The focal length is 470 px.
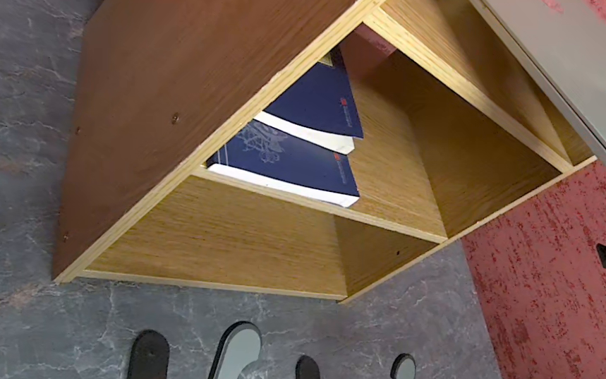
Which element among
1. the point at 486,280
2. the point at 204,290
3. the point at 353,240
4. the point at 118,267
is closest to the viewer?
the point at 118,267

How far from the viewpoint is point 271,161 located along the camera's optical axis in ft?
1.154

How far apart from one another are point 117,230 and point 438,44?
0.252 m

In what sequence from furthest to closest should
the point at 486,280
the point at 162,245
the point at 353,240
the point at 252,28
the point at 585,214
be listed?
1. the point at 486,280
2. the point at 585,214
3. the point at 353,240
4. the point at 162,245
5. the point at 252,28

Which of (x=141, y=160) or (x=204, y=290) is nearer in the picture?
(x=141, y=160)

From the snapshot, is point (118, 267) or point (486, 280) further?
point (486, 280)

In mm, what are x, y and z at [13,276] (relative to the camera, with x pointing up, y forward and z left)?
(-55, 402, 201)

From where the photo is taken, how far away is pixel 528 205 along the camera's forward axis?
2.955 feet

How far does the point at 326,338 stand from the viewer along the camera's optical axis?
1.897 feet

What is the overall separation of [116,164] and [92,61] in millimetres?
155

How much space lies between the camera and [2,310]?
38.8cm

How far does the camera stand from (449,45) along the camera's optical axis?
0.954 feet

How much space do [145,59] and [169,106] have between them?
2.91 inches

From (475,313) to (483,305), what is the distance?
0.105 m

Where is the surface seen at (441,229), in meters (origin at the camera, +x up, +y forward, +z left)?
(-0.041, 0.513, -0.155)

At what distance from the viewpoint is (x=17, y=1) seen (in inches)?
19.73

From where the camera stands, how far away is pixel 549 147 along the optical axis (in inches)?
15.00

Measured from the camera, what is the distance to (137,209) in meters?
0.351

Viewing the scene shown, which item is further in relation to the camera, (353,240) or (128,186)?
(353,240)

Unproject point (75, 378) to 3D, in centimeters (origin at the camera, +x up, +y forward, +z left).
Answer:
(-12.3, 39.9, 15.6)

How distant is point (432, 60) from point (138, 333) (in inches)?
12.77

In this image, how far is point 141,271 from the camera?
44.4 cm
